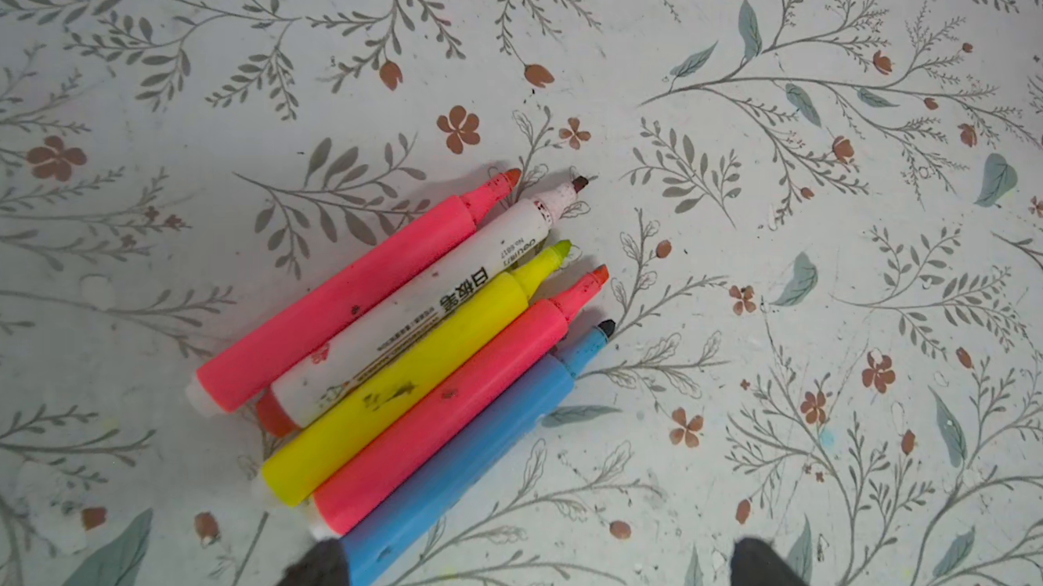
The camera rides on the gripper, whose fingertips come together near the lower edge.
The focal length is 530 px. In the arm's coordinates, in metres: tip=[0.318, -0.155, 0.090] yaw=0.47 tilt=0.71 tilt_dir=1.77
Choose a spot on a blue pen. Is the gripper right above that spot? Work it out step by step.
Blue pen: at (456, 454)
Where the gripper would land: (482, 485)
Offset right in the picture ~ -0.009 m
Offset up in the picture ~ 0.010 m
Picture right, in the arm's axes = (cos(yaw), sin(yaw)) = (cos(0.47), sin(0.47)) = (0.892, 0.453)
Picture up, in the arm's axes = (-sin(yaw), cos(yaw)) = (-0.453, 0.892)
Move = offset right * picture right + offset up * picture up = -0.009 * (0.892, 0.453) + 0.010 * (-0.453, 0.892) = (-0.013, 0.005) m
New position = tip + move = (0.318, -0.155) + (-0.013, 0.005) = (0.305, -0.150) m
Distance to move = sqrt((-0.013)**2 + 0.005**2) = 0.014 m
Lined up (within 0.02 m)? 0.014 < 0.02, so yes
